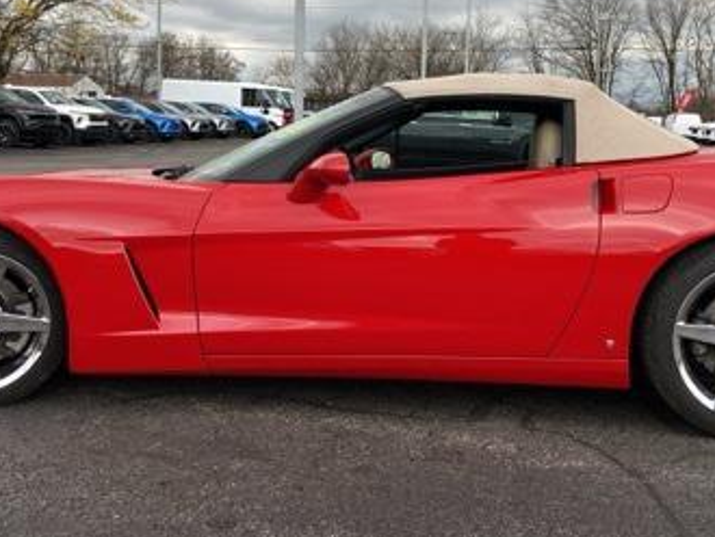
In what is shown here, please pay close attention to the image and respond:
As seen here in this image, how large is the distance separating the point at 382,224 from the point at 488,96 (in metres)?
0.70

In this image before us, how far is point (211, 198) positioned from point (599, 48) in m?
71.3

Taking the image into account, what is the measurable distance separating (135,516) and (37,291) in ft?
3.55

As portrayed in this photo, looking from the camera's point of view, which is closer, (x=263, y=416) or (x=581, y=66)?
(x=263, y=416)

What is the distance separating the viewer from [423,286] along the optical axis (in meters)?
3.08

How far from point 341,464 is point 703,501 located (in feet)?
3.73

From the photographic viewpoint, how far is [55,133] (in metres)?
25.2

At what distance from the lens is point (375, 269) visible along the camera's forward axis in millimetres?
3093

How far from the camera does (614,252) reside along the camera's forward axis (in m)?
2.99

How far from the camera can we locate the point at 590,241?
300 cm

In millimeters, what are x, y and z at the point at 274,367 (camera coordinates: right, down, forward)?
(-302, 356, 3248)

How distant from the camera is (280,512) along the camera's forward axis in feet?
8.62

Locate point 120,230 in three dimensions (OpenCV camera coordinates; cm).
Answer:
(-87, -15, 324)

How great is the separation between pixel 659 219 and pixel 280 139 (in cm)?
147

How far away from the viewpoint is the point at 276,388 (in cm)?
361

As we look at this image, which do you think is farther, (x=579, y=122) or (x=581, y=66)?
(x=581, y=66)

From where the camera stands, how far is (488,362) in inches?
124

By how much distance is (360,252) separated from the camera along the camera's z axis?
3092mm

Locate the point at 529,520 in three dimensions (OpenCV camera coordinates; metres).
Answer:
(0.50, 0.73, 2.56)

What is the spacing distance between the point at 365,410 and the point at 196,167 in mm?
1281

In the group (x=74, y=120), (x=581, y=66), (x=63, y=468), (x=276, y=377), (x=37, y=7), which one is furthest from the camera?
(x=581, y=66)

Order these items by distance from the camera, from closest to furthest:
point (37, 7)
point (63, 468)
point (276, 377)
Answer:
point (63, 468)
point (276, 377)
point (37, 7)

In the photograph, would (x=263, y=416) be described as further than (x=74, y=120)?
No
